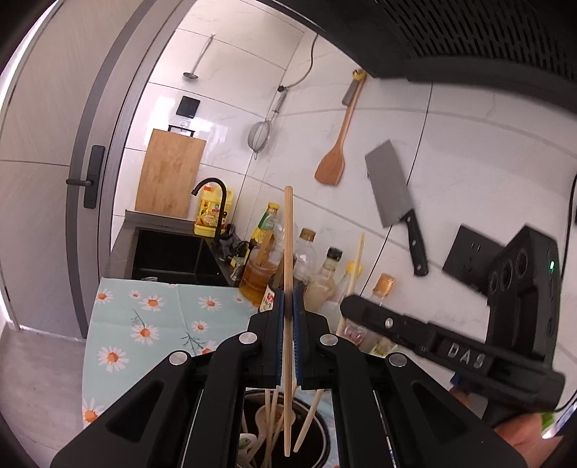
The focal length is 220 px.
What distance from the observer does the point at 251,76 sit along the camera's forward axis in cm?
82.8

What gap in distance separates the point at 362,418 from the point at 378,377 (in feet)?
0.080

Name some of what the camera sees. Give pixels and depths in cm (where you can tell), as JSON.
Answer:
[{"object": "black sink", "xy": [170, 256], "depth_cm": 89.6}, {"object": "dark round utensil holder", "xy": [323, 441]}, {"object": "cleaver", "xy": [393, 191], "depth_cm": 41.0}, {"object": "wooden chopstick", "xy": [289, 230], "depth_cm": 13.4}]

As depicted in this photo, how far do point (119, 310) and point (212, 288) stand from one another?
28.9 cm

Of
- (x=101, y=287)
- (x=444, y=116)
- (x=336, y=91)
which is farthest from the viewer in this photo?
(x=336, y=91)

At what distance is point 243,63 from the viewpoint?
0.780 m

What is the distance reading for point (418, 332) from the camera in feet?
0.311

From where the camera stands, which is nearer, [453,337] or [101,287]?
[453,337]

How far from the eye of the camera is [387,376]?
0.197 ft

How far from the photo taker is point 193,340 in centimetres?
39.9

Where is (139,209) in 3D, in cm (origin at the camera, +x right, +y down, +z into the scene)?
(-66.0, -13.6, 81.1)

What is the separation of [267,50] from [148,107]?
2.055 ft

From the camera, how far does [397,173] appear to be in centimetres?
40.3

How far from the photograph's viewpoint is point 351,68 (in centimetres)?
54.4

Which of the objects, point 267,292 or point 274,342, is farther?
point 267,292

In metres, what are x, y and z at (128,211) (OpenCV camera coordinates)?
(-0.715, -0.128, 0.792)

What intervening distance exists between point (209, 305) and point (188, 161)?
649 millimetres

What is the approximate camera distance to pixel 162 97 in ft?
2.238
